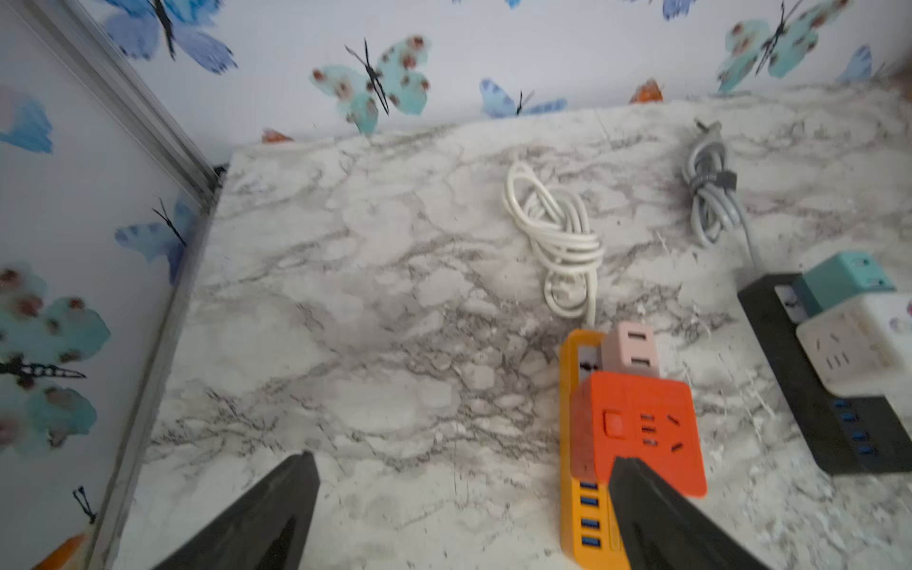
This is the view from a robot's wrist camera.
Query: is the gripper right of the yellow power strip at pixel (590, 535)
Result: no
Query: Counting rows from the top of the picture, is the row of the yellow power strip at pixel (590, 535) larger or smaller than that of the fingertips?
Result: larger
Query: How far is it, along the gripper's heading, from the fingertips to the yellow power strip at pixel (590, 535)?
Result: 6.1 cm
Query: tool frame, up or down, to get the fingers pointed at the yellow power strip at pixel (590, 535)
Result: down
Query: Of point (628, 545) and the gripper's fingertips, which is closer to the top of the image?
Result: the gripper's fingertips
